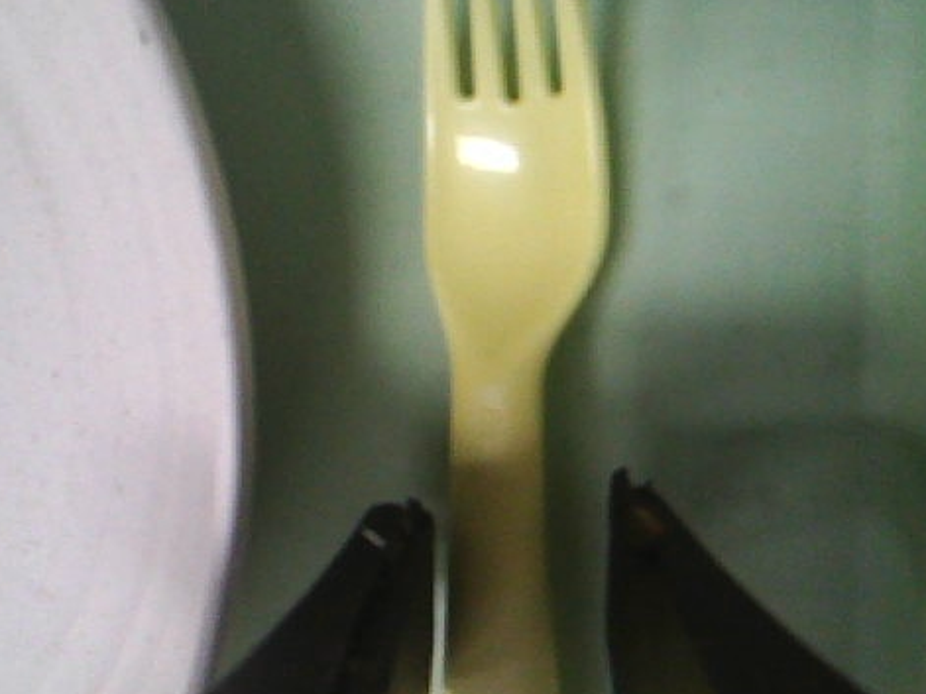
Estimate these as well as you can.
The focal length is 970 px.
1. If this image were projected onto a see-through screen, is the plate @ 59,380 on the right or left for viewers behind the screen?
right
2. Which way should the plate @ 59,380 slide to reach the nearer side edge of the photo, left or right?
left
